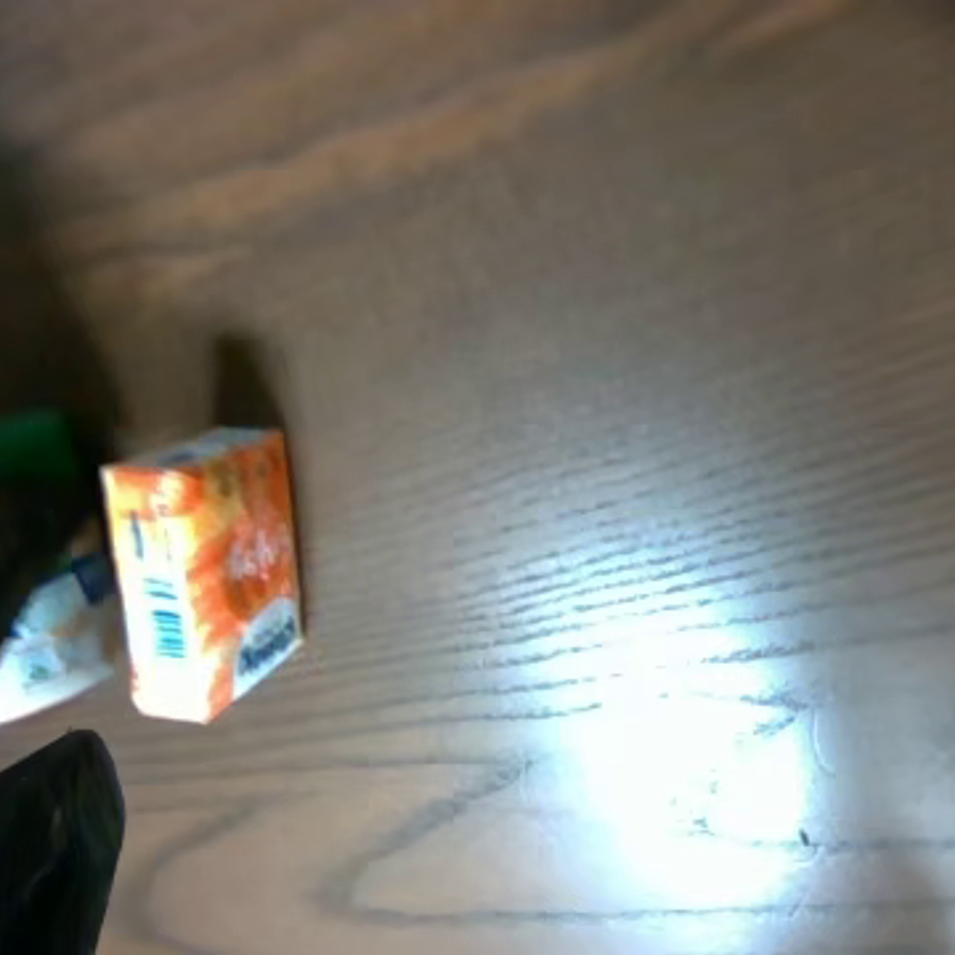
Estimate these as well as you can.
Prompt: fingertips—the barcode at pixel <157, 587> distance, in inches? Digits only.
Response: 6.7

Prompt: fingertips—the orange box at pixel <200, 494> distance, in inches? Digits only.
Response: 6.4

